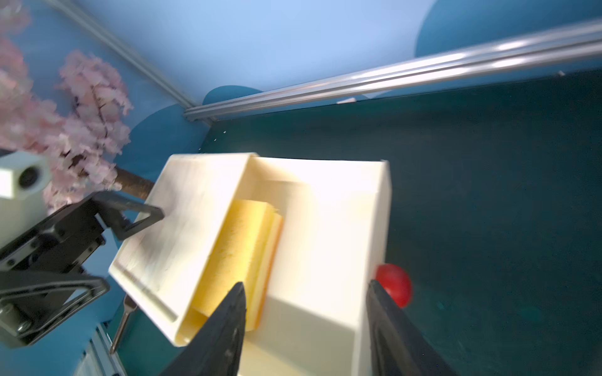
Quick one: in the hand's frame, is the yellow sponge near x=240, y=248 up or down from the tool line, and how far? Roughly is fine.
down: 8 centimetres
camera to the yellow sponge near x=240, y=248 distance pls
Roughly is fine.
23 centimetres
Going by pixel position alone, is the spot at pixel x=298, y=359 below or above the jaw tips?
below
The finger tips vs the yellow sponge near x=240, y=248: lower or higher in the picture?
lower
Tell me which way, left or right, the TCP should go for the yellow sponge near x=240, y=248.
left
